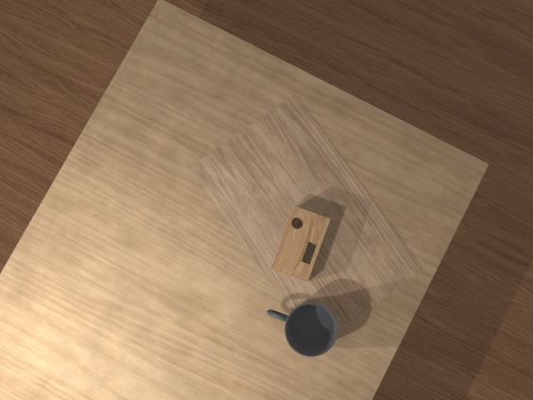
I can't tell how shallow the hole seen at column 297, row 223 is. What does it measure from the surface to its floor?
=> approximately 2.9 centimeters
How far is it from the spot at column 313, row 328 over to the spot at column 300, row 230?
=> approximately 19.7 centimeters
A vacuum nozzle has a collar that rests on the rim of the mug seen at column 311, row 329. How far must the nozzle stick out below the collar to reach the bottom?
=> approximately 8.9 centimeters
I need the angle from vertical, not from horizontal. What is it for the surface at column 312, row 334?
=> approximately 90 deg
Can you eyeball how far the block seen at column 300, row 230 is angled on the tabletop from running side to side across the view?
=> approximately 69 deg
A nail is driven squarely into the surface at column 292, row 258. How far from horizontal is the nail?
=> approximately 90 deg
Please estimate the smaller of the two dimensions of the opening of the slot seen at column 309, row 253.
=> approximately 1.7 centimeters
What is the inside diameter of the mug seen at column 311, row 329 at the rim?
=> approximately 9.3 centimeters
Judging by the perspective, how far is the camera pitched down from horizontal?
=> approximately 81 deg
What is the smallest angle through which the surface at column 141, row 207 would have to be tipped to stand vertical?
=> approximately 90 deg
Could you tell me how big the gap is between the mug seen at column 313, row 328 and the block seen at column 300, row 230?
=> approximately 4.0 centimeters
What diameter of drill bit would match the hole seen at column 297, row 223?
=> approximately 2.3 centimeters
